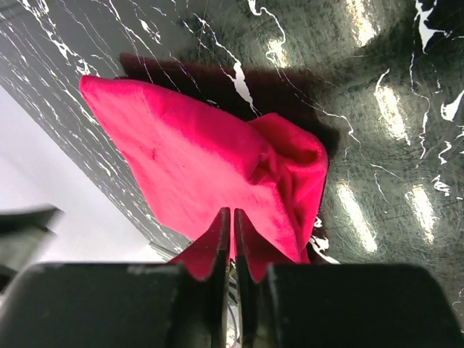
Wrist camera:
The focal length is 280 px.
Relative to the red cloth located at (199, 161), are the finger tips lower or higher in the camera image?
Lower.
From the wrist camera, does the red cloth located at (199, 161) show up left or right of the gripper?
Left.
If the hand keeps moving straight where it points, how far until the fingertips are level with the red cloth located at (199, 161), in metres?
0.057 m.
